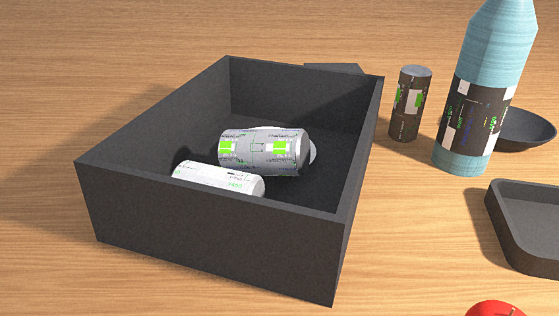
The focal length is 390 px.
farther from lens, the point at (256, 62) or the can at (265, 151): The point at (256, 62).
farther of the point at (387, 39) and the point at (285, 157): The point at (387, 39).
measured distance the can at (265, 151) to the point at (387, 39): 953 mm.
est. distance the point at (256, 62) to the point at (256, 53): 439 mm.
